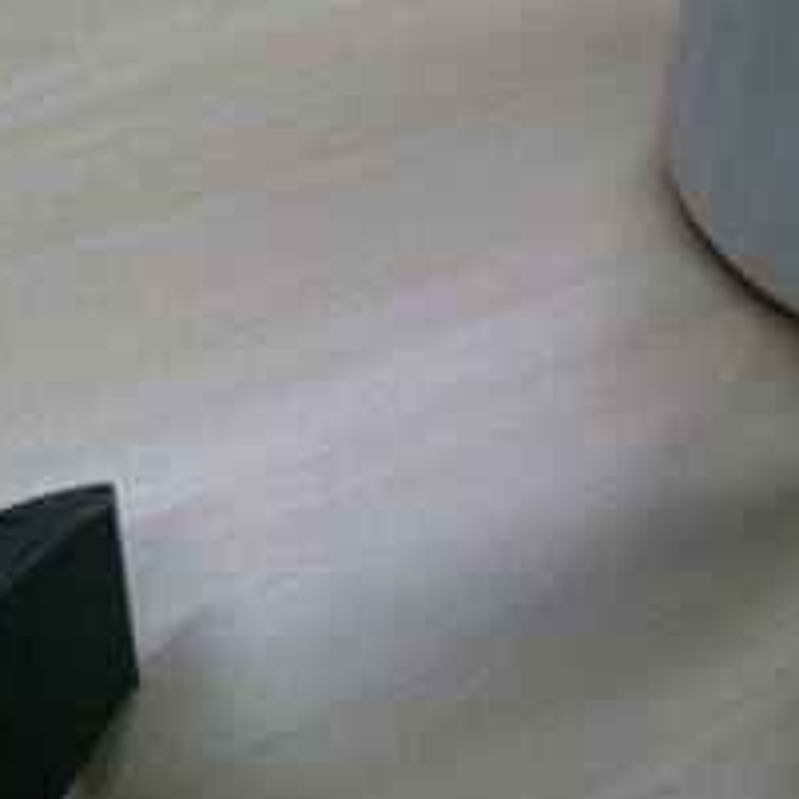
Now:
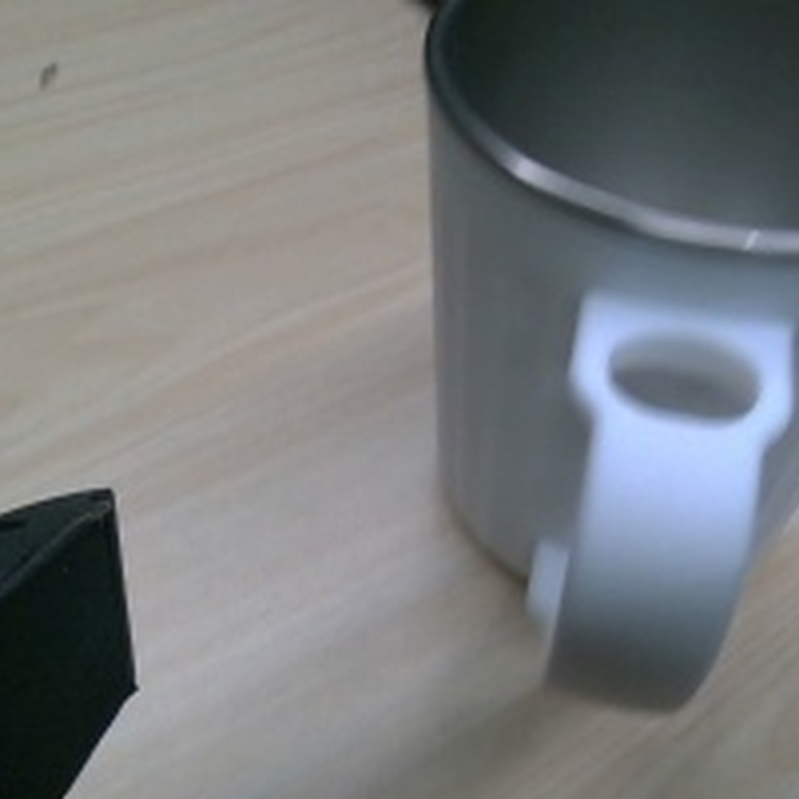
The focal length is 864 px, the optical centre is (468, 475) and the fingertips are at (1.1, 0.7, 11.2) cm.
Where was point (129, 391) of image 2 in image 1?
[212, 41]
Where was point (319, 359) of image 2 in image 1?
[484, 19]
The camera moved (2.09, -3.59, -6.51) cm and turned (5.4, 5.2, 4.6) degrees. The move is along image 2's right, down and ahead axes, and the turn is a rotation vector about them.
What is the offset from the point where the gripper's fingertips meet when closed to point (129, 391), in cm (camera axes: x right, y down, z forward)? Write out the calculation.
Match in image 1: (212, 41)
Lens distortion: small
Without the rotation = (212, 41) rotated by (-5.4, -5.2, -4.6) degrees = (106, 151)
Parallax in y = 151 - 391 = -240 px
Pixels from centre = 151 - 475 = -324 px
Depth = (focal length · move down - pixels from centre · move ahead) / parallax = (864 · (-3.59) - (-324) · (-6.51)) / (-240) = (-3101.76 - 2109.24) / (-240) = -5211 / (-240) = 21.7 cm
Right of the camera = (x - centre x) · depth / focal length = (129 - 468) · 21.7 / 864 = -8.5 cm
Down from the camera = (y - centre y) · depth / focal length = (391 - 475) · 21.7 / 864 = -2.1 cm
Offset = (right, down, depth) - fingertips = (-8.5, -2.1, 21.7) - (1.1, 0.7, 11.2) = (-9.6, -2.8, 10.5) cm
Between the fingers? no
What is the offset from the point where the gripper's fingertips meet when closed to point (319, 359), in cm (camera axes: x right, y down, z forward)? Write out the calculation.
Match in image 1: (484, 19)
Lens distortion: small
Without the rotation = (484, 19) rotated by (-5.4, -5.2, -4.6) degrees = (374, 120)
Parallax in y = 120 - 359 = -239 px
Pixels from centre = 120 - 475 = -355 px
Depth = (focal length · move down - pixels from centre · move ahead) / parallax = (864 · (-3.59) - (-355) · (-6.51)) / (-239) = (-3101.76 - 2311.05) / (-239) = -5412.81 / (-239) = 22.6 cm
Right of the camera = (x - centre x) · depth / focal length = (319 - 468) · 22.6 / 864 = -3.9 cm
Down from the camera = (y - centre y) · depth / focal length = (359 - 475) · 22.6 / 864 = -3.0 cm
Offset = (right, down, depth) - fingertips = (-3.9, -3.0, 22.6) - (1.1, 0.7, 11.2) = (-5.0, -3.7, 11.4) cm
Between the fingers? no
